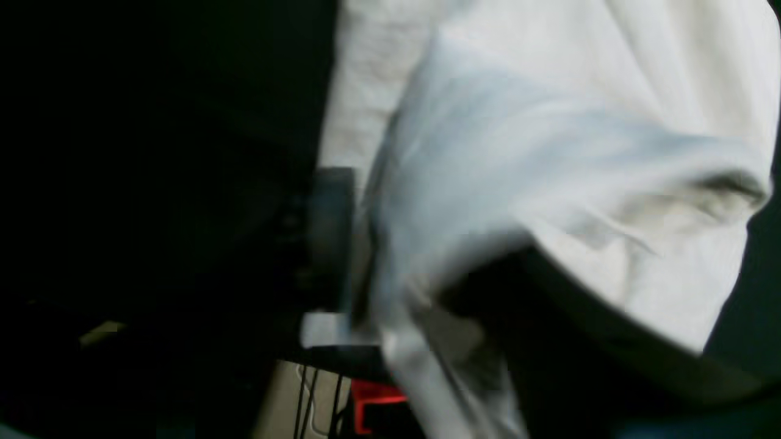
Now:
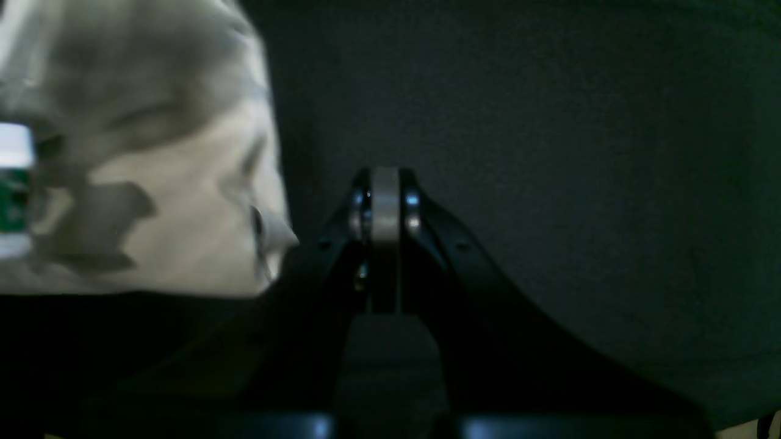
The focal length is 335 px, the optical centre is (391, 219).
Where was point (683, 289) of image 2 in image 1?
out of view
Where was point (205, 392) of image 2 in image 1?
on the gripper
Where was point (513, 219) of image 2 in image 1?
out of view
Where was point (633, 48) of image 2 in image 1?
out of view
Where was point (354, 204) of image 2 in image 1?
on the gripper
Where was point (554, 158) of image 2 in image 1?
out of view
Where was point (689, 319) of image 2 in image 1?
out of view
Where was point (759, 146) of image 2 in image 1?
out of view
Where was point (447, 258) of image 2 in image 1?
on the gripper
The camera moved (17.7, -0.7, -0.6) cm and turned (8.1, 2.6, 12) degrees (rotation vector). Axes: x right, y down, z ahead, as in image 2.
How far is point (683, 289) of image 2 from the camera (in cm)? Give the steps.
Match in image 1: out of view, so can't triangulate
Depth by eye ≈ 21.2 cm
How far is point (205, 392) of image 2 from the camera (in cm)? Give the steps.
Match in image 1: it moves with the camera, so can't triangulate
Depth by eye ≈ 4.5 cm
